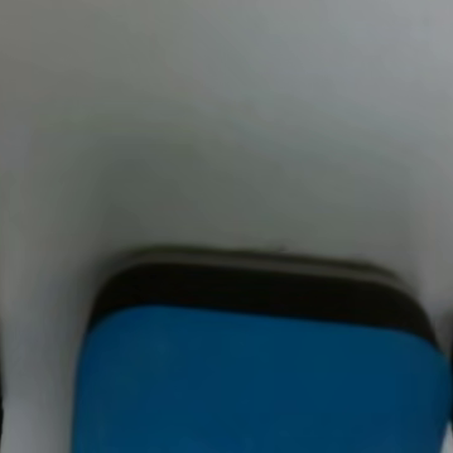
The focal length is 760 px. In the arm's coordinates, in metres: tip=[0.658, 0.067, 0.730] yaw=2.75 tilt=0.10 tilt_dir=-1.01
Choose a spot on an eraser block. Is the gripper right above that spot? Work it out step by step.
Eraser block: pixel (259, 375)
Where the gripper would land: (220, 340)
Error right in the image ≈ 0.007 m
Error up in the image ≈ 0.010 m, after correcting for the viewing angle (in raw pixels, the point is below the landing spot)
Image right, in the arm's axes = (cos(yaw), sin(yaw)) = (cos(2.75), sin(2.75)) = (-0.924, 0.382)
Image up, in the arm's axes = (-sin(yaw), cos(yaw)) = (-0.382, -0.924)
Move = error right × image right + error up × image up = 0.007 × (-0.924, 0.382) + 0.010 × (-0.382, -0.924) = (-0.010, -0.007) m
New position = tip + move = (0.658, 0.067) + (-0.010, -0.007) = (0.648, 0.060) m
Length of the move = √((-0.010)² + (-0.007)²) = 0.012 m
Lined up (within 0.02 m)? 0.012 < 0.02, so yes
